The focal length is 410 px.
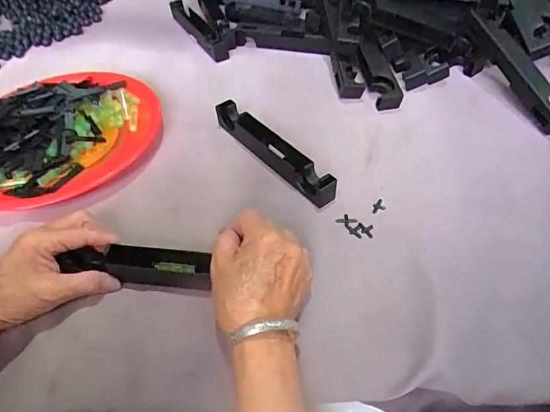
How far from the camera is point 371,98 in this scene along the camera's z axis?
564 mm

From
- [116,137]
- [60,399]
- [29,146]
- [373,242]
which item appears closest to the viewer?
[60,399]

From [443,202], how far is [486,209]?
0.145ft

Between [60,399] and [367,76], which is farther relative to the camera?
[367,76]

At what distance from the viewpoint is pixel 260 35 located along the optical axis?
670 mm

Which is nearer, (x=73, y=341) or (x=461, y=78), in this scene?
(x=73, y=341)

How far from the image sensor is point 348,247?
0.413 metres

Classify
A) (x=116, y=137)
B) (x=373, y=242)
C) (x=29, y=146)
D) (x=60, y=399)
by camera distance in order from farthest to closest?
(x=116, y=137)
(x=29, y=146)
(x=373, y=242)
(x=60, y=399)

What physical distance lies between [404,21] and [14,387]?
61.6 cm

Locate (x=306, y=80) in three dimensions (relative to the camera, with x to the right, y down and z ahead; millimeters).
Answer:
(48, -190, 628)

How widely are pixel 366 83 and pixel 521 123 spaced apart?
7.76 inches

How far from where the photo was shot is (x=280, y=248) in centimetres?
32.7

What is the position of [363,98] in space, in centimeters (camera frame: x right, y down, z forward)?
(12.1, -14.7, 56.6)

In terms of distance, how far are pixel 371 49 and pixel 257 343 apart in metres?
0.443

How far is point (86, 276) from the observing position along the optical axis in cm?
37.2

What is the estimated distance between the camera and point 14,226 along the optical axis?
453 mm

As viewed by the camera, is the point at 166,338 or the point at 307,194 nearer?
the point at 166,338

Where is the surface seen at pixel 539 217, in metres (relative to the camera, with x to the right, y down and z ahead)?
(0.269, 0.012, 0.421)

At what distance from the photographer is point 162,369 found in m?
0.348

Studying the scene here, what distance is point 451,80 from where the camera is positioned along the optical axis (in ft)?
1.924

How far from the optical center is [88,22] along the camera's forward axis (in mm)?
765

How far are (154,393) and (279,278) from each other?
14.7 cm

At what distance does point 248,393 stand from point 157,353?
0.113 metres
